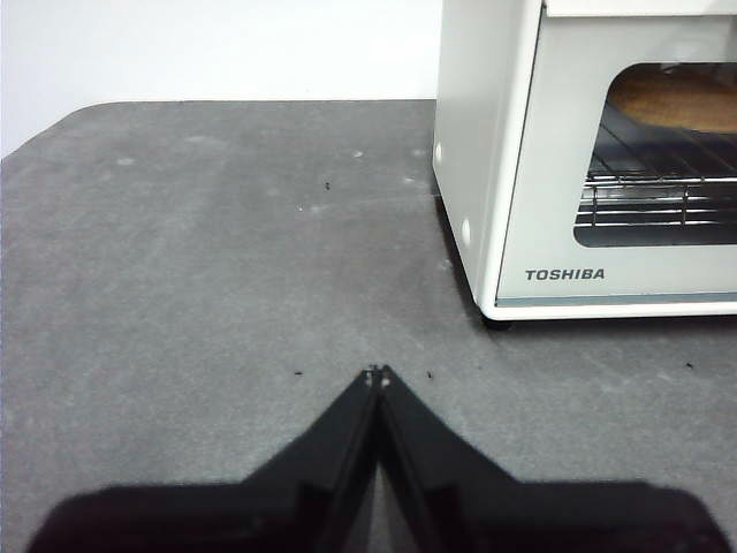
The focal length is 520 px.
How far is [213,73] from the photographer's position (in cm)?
67.1

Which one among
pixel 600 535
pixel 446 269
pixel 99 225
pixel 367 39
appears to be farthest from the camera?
pixel 367 39

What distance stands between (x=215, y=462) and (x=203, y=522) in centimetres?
20.4

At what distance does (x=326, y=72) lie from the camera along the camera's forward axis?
2.224 feet

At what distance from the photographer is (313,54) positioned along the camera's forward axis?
0.665m

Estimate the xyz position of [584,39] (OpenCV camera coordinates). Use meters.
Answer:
(0.079, -0.091, 0.202)

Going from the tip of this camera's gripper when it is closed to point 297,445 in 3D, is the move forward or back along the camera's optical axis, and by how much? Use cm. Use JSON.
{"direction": "back", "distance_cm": 3.3}

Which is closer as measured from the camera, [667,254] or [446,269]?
[667,254]

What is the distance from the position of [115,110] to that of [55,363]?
48.3 centimetres

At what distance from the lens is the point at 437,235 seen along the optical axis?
0.402m

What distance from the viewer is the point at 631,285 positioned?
0.887ft

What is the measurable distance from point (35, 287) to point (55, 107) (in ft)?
1.466

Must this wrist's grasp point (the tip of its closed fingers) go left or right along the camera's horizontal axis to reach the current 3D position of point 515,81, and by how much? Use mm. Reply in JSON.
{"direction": "right", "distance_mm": 55}

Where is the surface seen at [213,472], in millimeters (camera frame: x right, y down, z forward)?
(-73, 87, 234)

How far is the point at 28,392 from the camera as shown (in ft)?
0.894

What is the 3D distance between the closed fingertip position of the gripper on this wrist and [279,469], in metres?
0.044

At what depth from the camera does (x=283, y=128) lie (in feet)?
1.977

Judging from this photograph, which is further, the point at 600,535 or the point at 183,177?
the point at 183,177

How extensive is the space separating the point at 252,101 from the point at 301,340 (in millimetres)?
482

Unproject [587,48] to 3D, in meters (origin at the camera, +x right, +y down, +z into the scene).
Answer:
(0.082, -0.088, 0.204)

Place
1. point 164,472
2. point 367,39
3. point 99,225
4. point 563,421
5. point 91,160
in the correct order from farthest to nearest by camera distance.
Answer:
1. point 367,39
2. point 91,160
3. point 99,225
4. point 563,421
5. point 164,472

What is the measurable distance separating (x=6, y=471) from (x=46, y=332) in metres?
0.098

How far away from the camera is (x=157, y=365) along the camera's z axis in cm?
28.8

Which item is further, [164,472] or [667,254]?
[667,254]

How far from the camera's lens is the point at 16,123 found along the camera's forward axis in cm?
68.9

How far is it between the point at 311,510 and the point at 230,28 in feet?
2.272

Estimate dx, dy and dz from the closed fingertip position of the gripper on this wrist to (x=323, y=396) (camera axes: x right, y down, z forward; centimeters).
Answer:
(-2.9, 3.2, 14.6)
